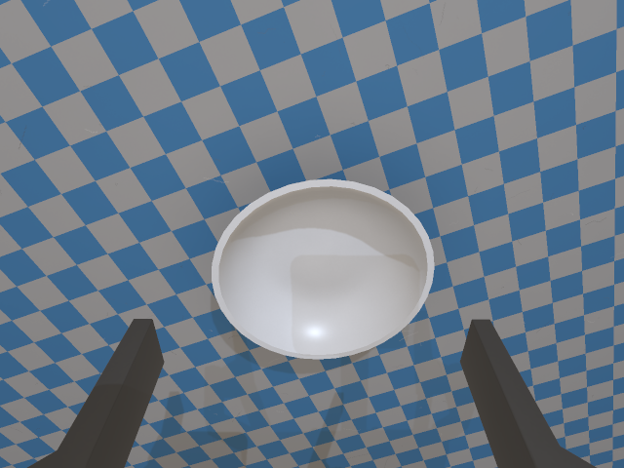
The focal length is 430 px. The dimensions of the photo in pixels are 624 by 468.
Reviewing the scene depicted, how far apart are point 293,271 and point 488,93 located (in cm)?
11.8

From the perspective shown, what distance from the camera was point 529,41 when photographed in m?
0.162

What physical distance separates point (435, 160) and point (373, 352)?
4.71 inches

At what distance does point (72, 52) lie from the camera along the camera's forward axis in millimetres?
160

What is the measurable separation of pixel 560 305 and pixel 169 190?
0.215m

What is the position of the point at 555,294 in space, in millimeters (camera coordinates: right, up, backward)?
(134, -34, -230)

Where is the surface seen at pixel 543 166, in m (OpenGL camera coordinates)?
(0.105, 0.031, -0.190)

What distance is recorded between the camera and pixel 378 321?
212 mm

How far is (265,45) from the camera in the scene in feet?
0.526

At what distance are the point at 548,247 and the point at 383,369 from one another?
11.5cm

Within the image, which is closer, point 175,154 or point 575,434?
point 175,154

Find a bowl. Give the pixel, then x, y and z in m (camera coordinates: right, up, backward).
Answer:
(323, 269), at (0.006, -0.018, -0.210)

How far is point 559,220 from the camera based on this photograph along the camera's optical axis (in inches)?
8.07

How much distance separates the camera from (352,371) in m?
0.255

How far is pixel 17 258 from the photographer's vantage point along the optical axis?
205mm

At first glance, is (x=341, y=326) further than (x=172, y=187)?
Yes

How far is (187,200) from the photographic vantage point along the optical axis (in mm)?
192
